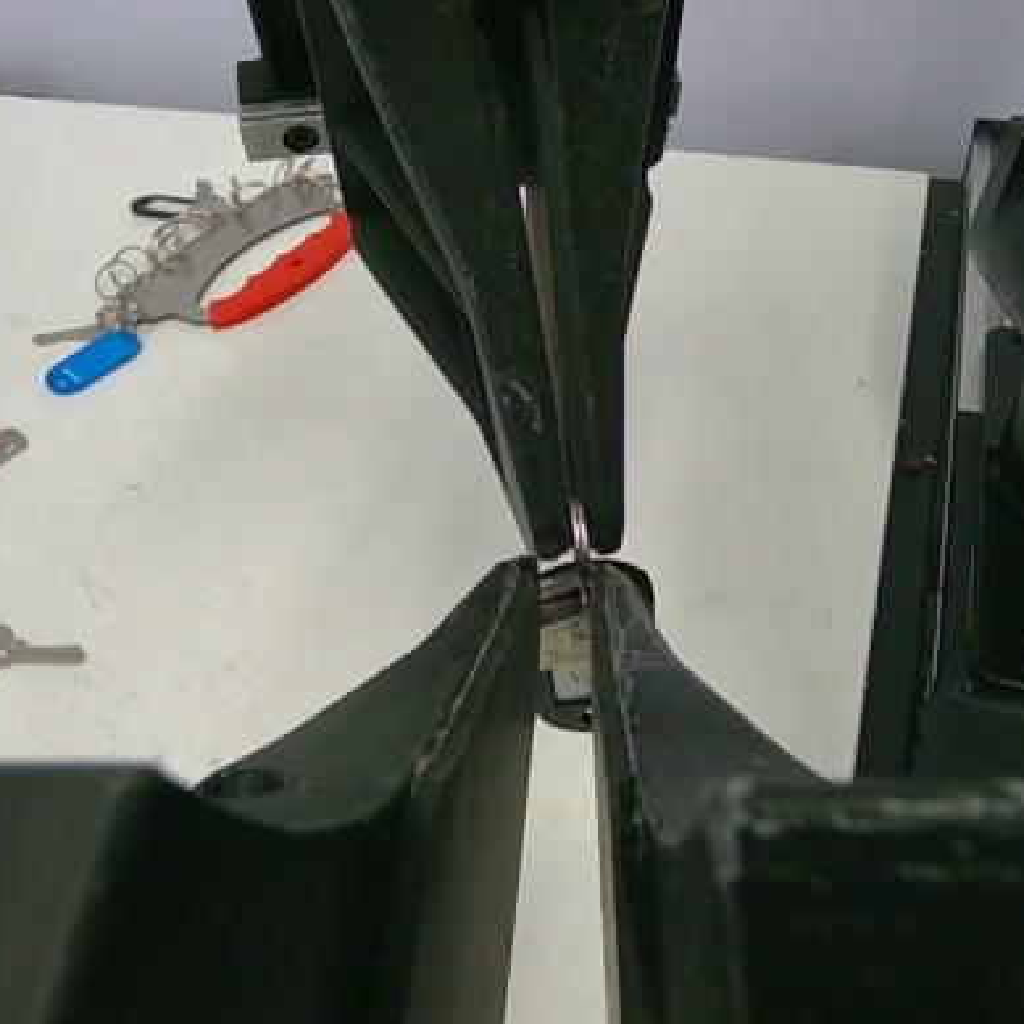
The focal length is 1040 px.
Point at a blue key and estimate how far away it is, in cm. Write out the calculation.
Position in the image: (106, 354)
Edge pixels: (49, 389), (136, 335)
Span in the image = sqrt((136 - 49)^2 + (389 - 335)^2) = 102 px
Real span: about 4.9 cm
Distance = focal length * real span / span in the image = 1040 * 4.9 / 102 = 50.0 cm
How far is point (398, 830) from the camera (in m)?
0.061
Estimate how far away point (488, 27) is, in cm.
13.8
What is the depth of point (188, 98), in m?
0.764
